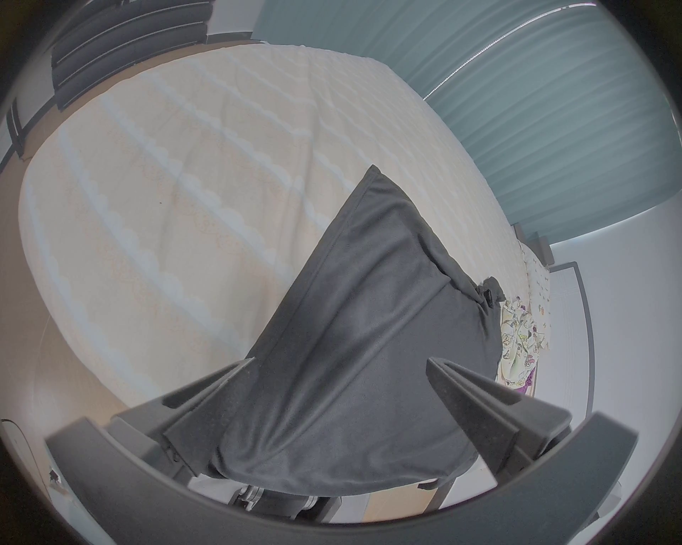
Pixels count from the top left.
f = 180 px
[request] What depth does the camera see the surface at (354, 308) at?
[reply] It's about 186 mm away.
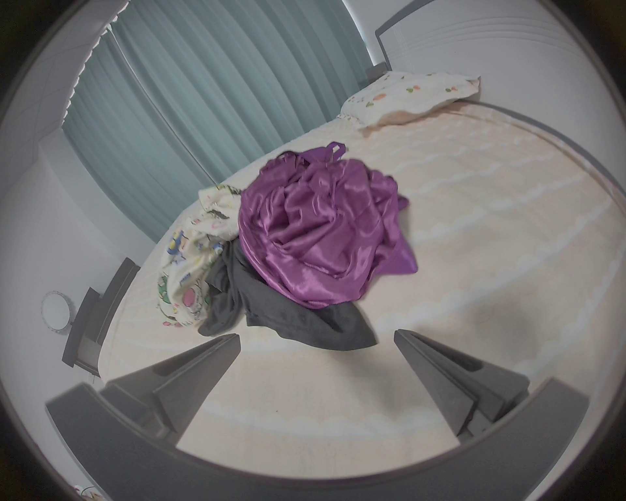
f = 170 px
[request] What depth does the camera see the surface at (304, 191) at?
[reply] It's about 192 mm away.
